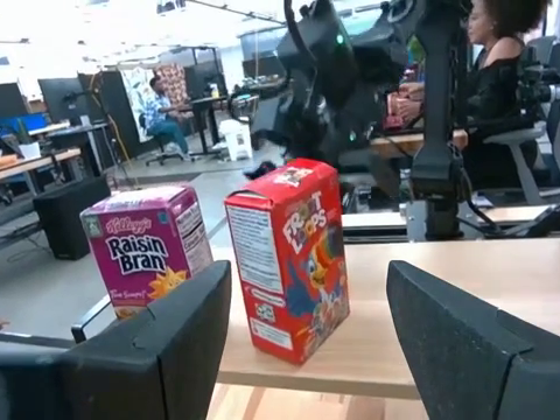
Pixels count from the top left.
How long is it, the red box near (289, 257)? close to 130 mm
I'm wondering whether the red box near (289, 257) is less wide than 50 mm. No.
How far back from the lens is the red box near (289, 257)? The camera is 234 mm from the red box near (289, 257).
